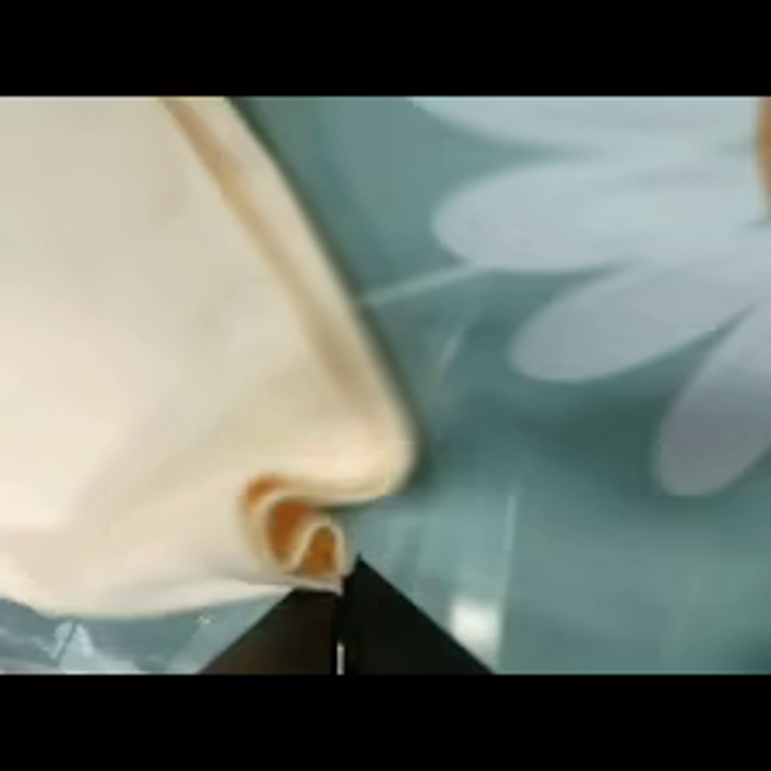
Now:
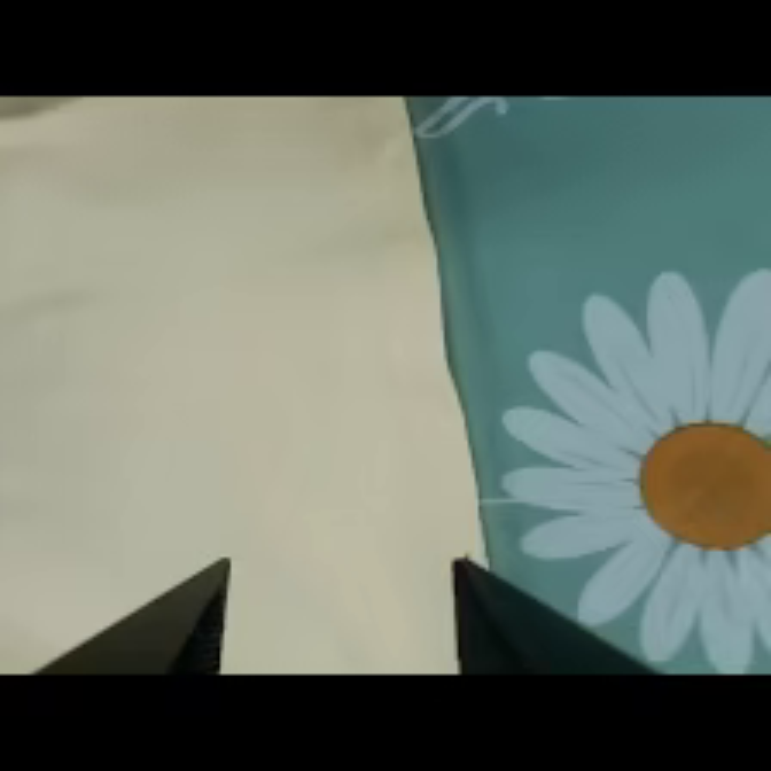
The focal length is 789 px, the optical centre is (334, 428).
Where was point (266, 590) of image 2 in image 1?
[201, 487]
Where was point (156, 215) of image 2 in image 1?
out of view
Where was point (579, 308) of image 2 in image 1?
out of view
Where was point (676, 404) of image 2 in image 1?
out of view
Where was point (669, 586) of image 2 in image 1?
out of view
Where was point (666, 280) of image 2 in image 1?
out of view
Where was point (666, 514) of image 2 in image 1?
out of view
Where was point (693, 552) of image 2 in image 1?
out of view
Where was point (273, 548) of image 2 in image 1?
[184, 429]
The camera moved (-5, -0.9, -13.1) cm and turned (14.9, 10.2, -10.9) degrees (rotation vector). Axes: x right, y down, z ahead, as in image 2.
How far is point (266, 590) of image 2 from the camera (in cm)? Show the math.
Match in image 1: (201, 487)
Lens distortion: small
Corrected for the turn = (201, 487) rotated by (-14.9, -10.2, 10.9) degrees = (8, 666)
Disparity in x = 8 - 266 = -258 px
Pixels from centre = 8 - 334 = -326 px
Depth = (focal length * move right - pixels from centre * move ahead) / disparity = (789 * (-5) - (-326) * (-13.1)) / (-258) = (-3945 - 4270.6) / (-258) = -8215.6 / (-258) = 31.8 cm
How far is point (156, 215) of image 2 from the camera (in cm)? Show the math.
Match in image 1: out of view, so can't triangulate
Estimated depth ~ 27.5 cm
